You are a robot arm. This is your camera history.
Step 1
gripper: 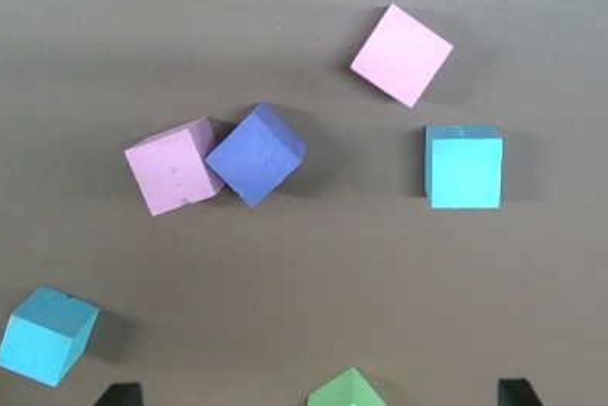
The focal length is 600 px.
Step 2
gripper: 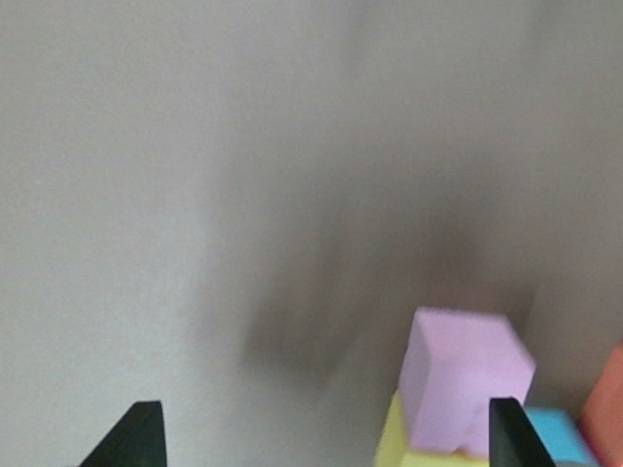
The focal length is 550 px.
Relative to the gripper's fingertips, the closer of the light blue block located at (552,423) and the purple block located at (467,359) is the purple block.
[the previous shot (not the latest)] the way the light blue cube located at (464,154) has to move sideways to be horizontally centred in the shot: left.
